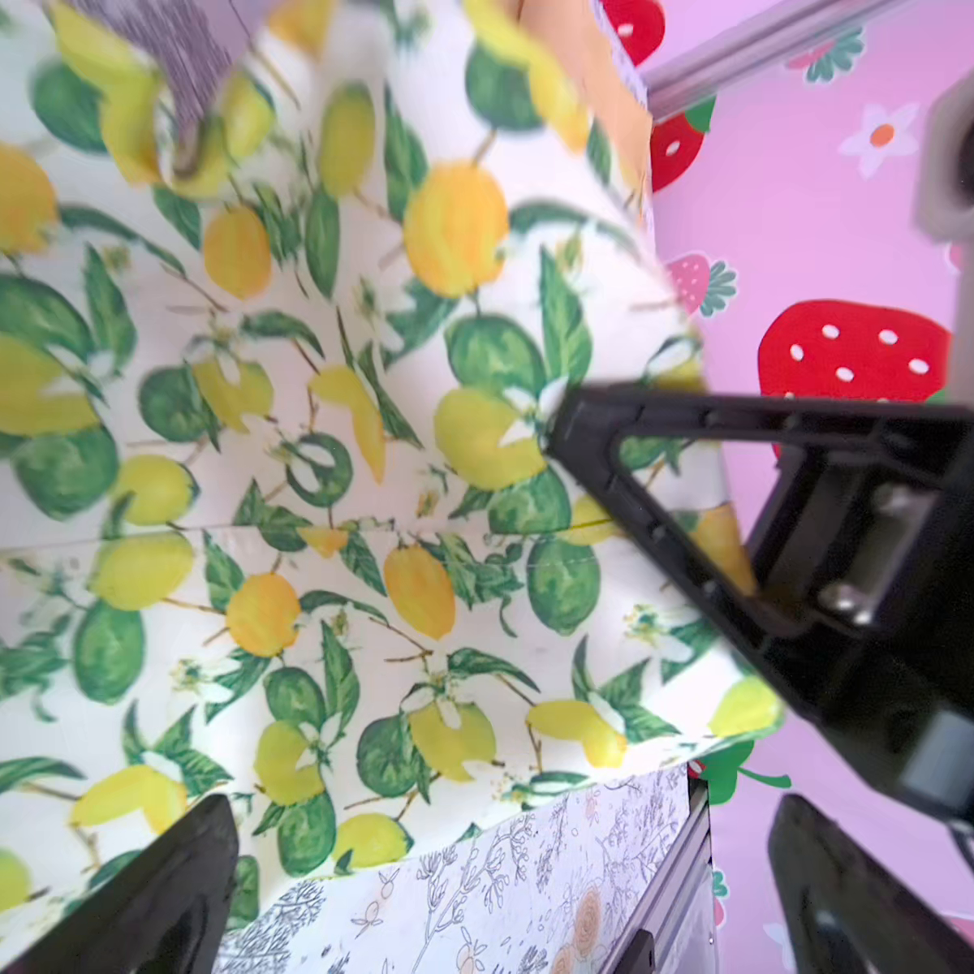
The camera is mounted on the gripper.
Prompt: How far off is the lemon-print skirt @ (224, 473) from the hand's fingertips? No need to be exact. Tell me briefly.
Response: Roughly 5 inches.

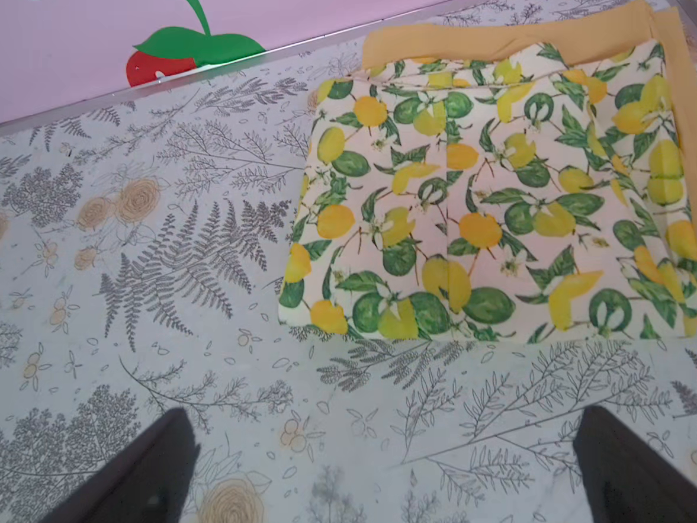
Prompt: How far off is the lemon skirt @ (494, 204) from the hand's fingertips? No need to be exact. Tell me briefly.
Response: Roughly 6 inches.

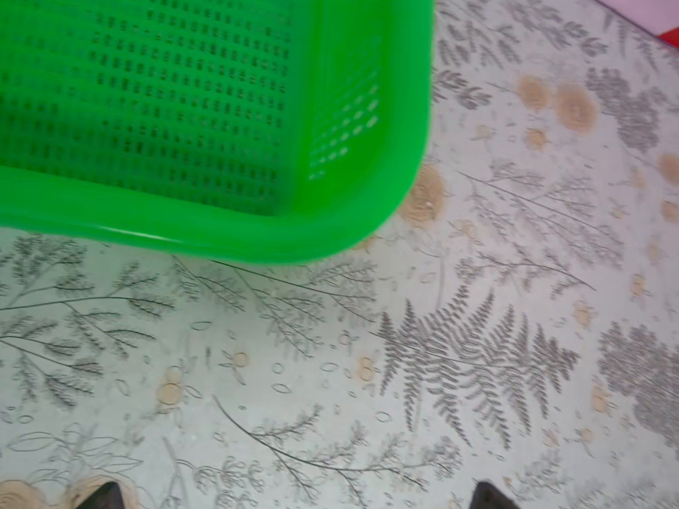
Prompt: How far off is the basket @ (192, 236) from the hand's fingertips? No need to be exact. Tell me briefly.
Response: Roughly 3 inches.

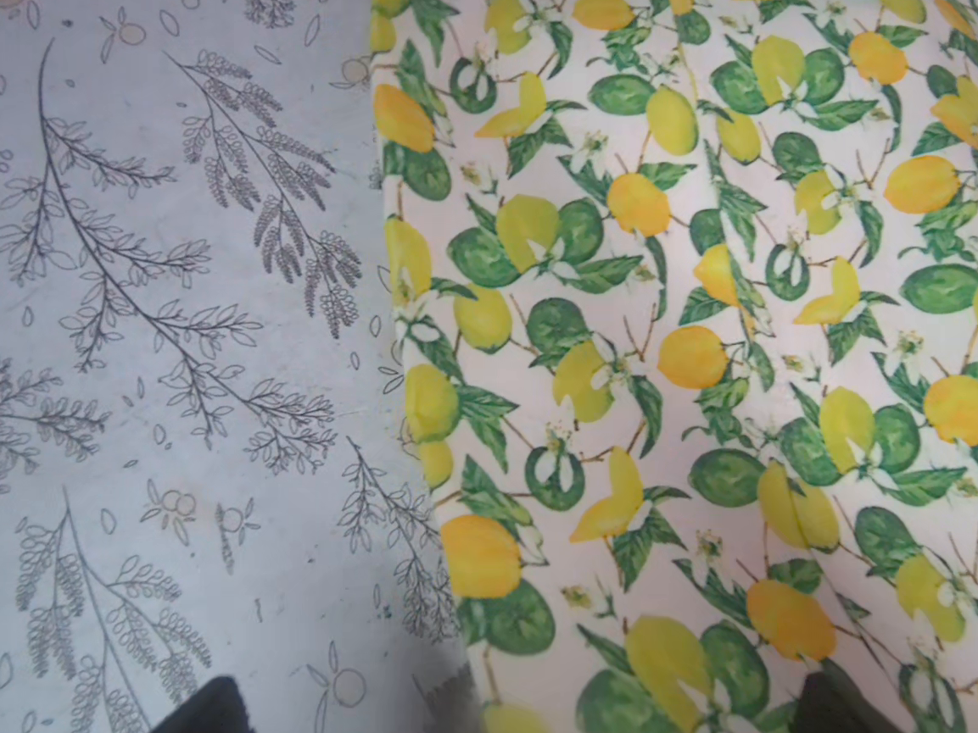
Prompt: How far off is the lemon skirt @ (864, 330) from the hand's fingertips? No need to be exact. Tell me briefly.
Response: Roughly 7 inches.

